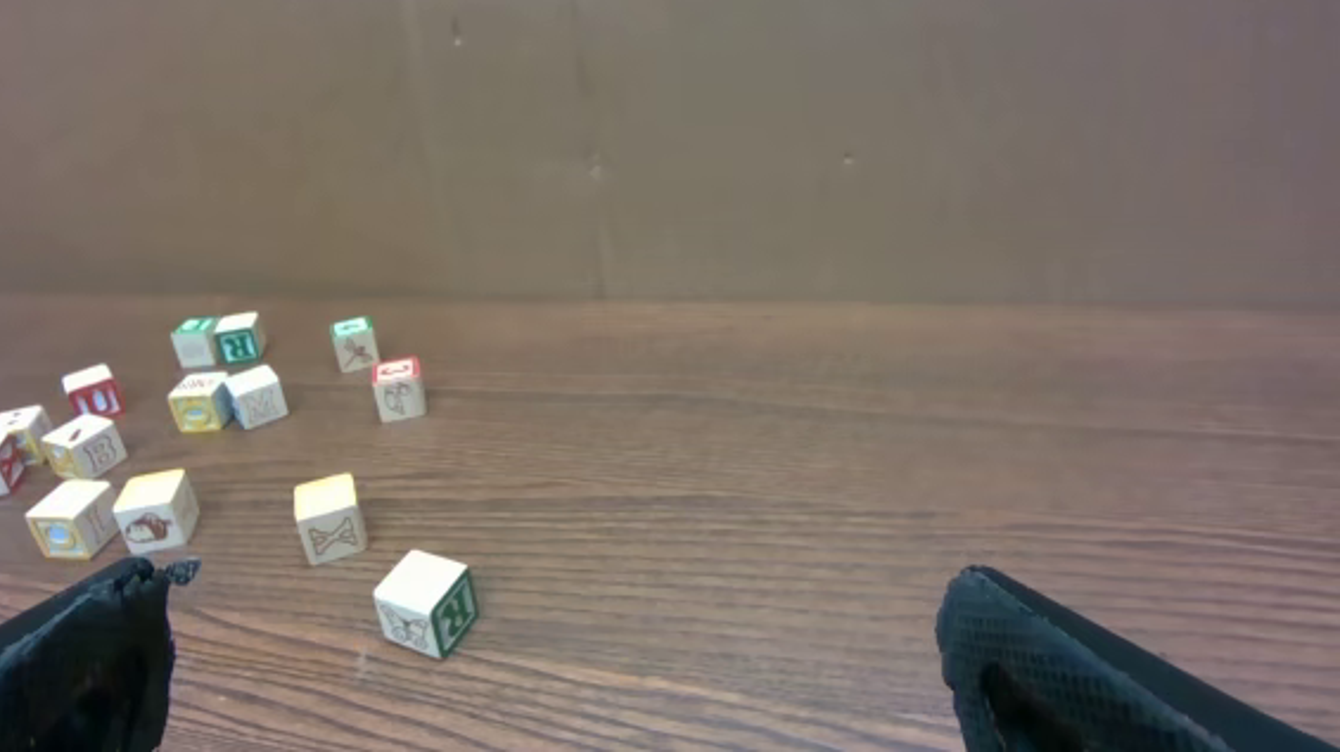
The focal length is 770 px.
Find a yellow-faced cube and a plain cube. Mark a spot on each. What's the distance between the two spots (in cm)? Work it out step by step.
Yellow-faced cube: at (198, 397), depth ≈ 51.2 cm
Plain cube: at (330, 525), depth ≈ 38.1 cm
Gap across the image ≈ 14.0 cm
Depth gap = 51.2 − 38.1 = 13.1 cm
Distance = √(gap across the image² + depth gap²) = √(14.0² + 13.1²) = 19.2 cm
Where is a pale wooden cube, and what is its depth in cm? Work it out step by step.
Position in the image: (425, 594)
Opposite edges: (380, 585), (475, 620)
Size in pixels = √((475 − 380)² + (620 − 585)²) = 101 px
Actual size ≈ 4.4 cm
Depth = focal length × actual size ÷ size in pixels = 770 × 4.4 ÷ 101 = 33.5 cm
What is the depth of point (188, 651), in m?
0.344
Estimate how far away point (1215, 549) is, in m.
0.333
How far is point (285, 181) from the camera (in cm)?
71.7
